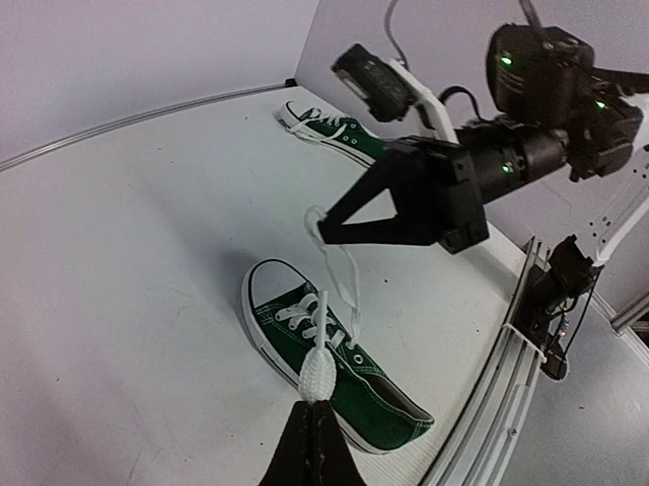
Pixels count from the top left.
Input: How far from the camera would you say the point at (137, 170) is? In inches, please.
Output: Around 19.0 inches.
Input: Compared with the point at (598, 288), is the point at (562, 433) closer to the camera? Return a boolean.
Output: True
Input: How far is the point at (473, 38) to the point at (62, 292)? In inches, please.
Output: The distance is about 32.0 inches.
Input: From where this photo was taken, how far away is the point at (260, 124)? In inches, please.
Output: 26.5 inches or so.
Input: From the camera, how far is the point at (345, 375)? In inches, please.
Output: About 12.2 inches from the camera.
Input: please estimate depth for the point at (62, 292)
In inches, please.
Output: The camera is 12.6 inches from the point at (62, 292).
Input: I'm wondering how far the point at (137, 170) is from the point at (260, 124). In inches, please.
Output: That's roughly 11.1 inches.
Input: depth from camera for the point at (473, 38)
In inches, please.
Output: That's 22.7 inches.
